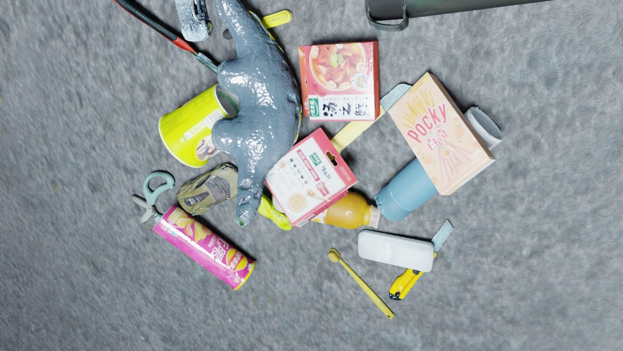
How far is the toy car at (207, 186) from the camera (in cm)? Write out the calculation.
Edge pixels: (179, 203), (237, 173)
Real size across the line of sight ≈ 12.8 cm
Size in pixels = √((237 − 179)² + (203 − 173)²) = 65 px
Focal length ≈ 450 px
Distance from the camera = focal length × real size ÷ size in pixels = 450 × 12.8 ÷ 65 = 88.6 cm
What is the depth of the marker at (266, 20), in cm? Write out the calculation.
Edge pixels: (223, 36), (292, 14)
Real size across the line of sight ≈ 11.2 cm
Size in pixels = √((292 − 223)² + (36 − 14)²) = 72 px
Distance from the camera = focal length × real size ÷ size in pixels = 450 × 11.2 ÷ 72 = 70.0 cm
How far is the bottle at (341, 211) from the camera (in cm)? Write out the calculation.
Edge pixels: (317, 214), (378, 227)
Real size across the line of sight ≈ 10.7 cm
Size in pixels = √((378 − 317)² + (227 − 214)²) = 62 px
Distance from the camera = focal length × real size ÷ size in pixels = 450 × 10.7 ÷ 62 = 77.7 cm
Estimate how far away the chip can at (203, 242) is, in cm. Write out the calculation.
Edge pixels: (162, 215), (248, 278)
Real size across the line of sight ≈ 21.8 cm
Size in pixels = √((248 − 162)² + (278 − 215)²) = 107 px
Distance from the camera = focal length × real size ÷ size in pixels = 450 × 21.8 ÷ 107 = 91.7 cm
